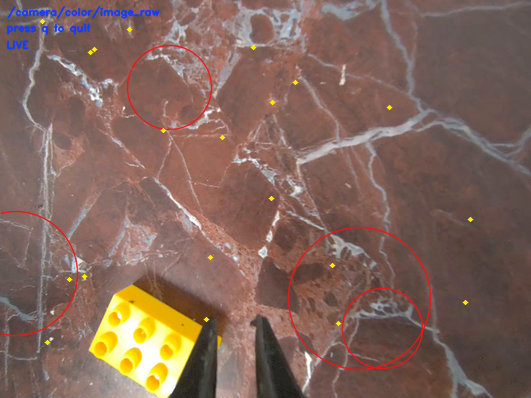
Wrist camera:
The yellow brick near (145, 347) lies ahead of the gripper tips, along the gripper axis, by 1.2 centimetres.
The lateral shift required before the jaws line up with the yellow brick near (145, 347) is 4.8 centimetres to the left.
